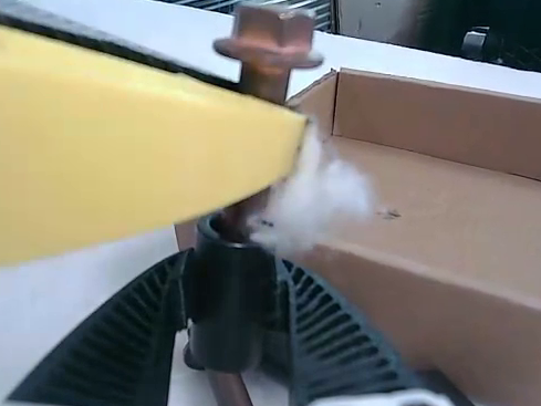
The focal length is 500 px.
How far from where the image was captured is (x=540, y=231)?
0.770ft

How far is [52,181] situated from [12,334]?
0.15 metres

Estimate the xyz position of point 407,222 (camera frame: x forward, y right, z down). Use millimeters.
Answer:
(240, 65, 9)

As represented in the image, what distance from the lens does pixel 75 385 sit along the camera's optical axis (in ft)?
0.27

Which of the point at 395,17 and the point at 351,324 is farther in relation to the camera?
the point at 395,17

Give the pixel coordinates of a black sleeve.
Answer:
(226, 294)

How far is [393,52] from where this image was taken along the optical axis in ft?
1.44

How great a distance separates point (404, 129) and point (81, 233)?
246mm

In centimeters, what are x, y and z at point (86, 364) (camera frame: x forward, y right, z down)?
(8.7, -3.2, 2.8)

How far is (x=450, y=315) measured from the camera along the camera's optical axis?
151mm

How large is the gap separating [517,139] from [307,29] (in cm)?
19.9

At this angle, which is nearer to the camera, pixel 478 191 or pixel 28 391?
pixel 28 391

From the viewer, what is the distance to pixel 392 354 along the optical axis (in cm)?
9.2

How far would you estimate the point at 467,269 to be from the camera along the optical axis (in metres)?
0.21

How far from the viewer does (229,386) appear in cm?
15.8

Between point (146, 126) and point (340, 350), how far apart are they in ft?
0.18

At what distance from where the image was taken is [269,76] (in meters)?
0.10

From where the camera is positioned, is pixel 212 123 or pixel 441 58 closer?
pixel 212 123
